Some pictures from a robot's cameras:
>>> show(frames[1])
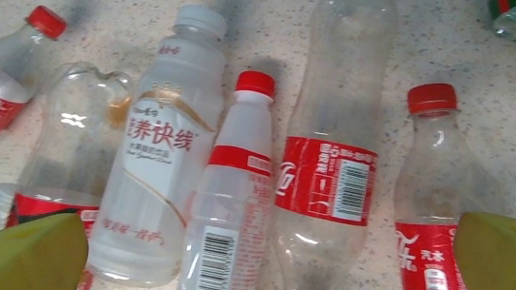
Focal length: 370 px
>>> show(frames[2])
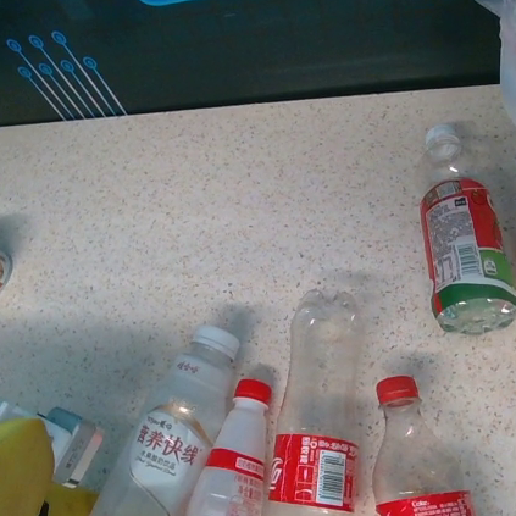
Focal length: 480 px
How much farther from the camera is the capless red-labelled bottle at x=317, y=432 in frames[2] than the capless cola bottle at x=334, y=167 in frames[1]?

0.118 metres

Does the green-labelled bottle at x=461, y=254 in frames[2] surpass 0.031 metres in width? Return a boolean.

true

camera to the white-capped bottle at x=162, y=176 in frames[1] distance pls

0.246 metres

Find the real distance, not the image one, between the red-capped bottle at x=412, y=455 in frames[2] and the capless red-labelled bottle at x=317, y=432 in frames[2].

0.066 metres

